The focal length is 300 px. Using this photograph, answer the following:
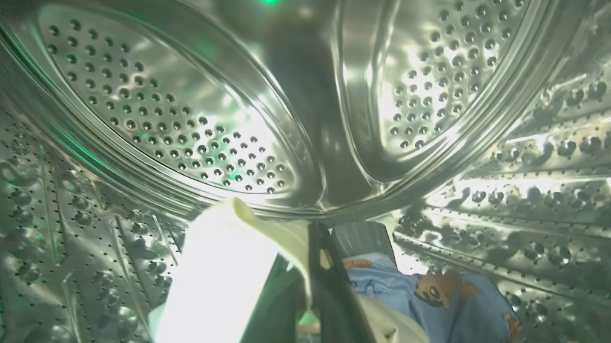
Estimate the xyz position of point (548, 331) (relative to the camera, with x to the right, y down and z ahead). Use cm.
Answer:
(15.5, 10.3, 17.8)

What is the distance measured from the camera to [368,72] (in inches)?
11.15

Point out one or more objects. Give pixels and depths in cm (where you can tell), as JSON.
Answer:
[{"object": "pale cream cloth", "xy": [214, 304]}, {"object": "light-blue printed garment", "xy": [462, 316], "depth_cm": 20.8}]

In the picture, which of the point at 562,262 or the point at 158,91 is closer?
the point at 562,262

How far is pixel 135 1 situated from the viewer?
0.827ft

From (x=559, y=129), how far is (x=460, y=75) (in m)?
0.100

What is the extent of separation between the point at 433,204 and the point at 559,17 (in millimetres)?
208

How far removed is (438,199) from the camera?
0.330 meters

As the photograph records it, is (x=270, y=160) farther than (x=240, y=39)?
Yes

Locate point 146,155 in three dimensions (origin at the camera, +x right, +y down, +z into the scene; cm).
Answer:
(-18.1, -1.8, 34.2)

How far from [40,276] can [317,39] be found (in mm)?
293

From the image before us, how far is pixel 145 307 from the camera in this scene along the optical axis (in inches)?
10.07

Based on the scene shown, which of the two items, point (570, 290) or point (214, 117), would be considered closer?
point (570, 290)

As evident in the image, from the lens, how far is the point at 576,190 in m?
0.211

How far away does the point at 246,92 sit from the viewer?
11.63 inches

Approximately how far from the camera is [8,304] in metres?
0.198

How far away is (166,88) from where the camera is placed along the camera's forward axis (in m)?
0.306

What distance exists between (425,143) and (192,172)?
10.69 inches
